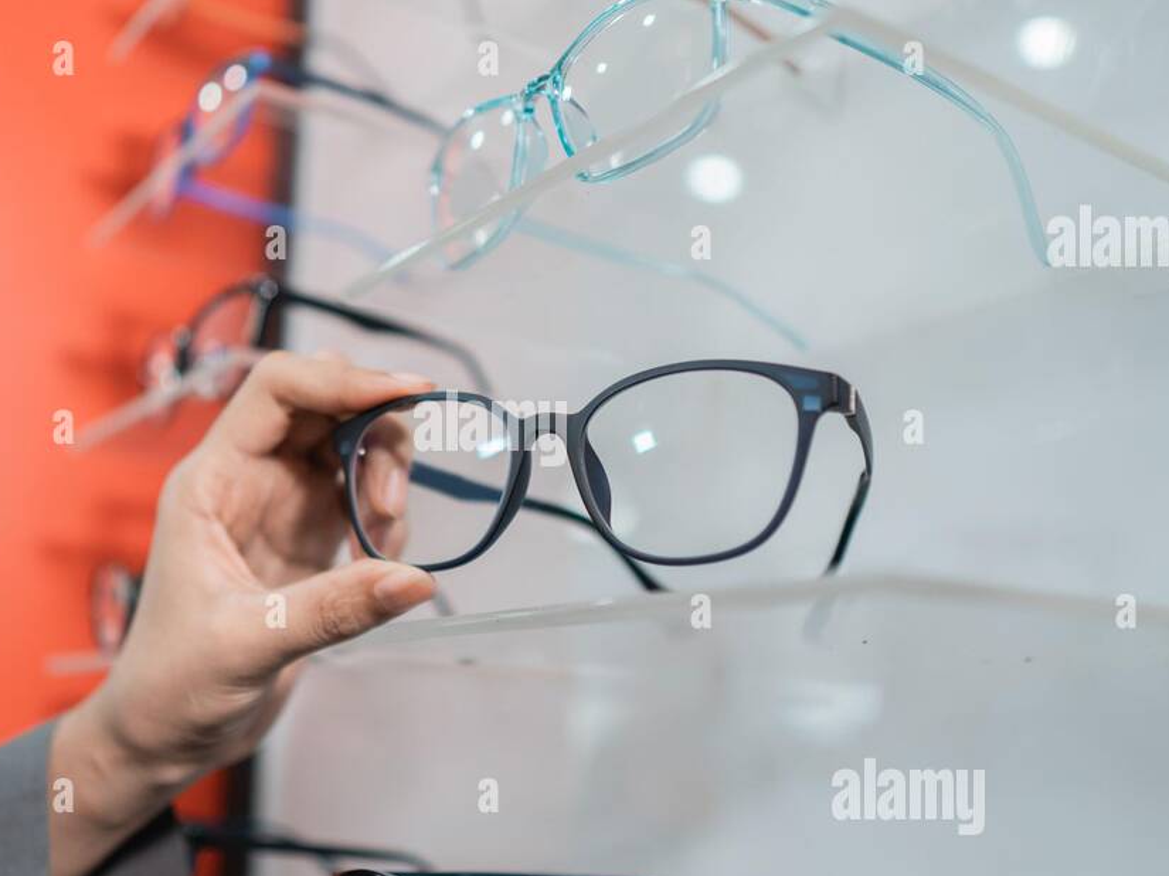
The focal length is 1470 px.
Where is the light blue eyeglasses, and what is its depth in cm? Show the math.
Location: (635, 94)
Opposite edges: (441, 143), (955, 82)
Span in the image = √((955 - 441)² + (143 - 82)²) = 518 px
Actual span ≈ 14.4 cm
Depth = focal length × actual span / span in the image = 1470 × 14.4 / 518 = 40.9 cm
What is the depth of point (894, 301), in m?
0.44
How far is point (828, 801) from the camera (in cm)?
43.5
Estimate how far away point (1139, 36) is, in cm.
39.0
